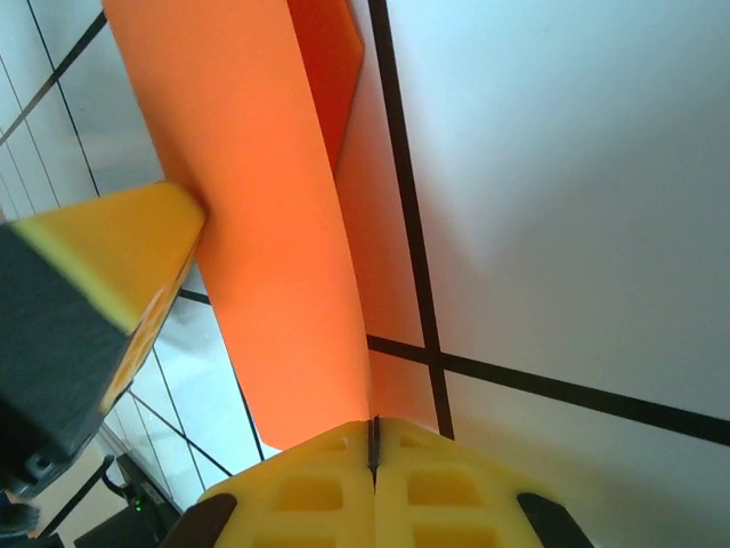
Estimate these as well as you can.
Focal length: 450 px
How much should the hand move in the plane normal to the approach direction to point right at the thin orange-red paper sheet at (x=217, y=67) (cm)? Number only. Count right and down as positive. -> [-3.6, -7.0]
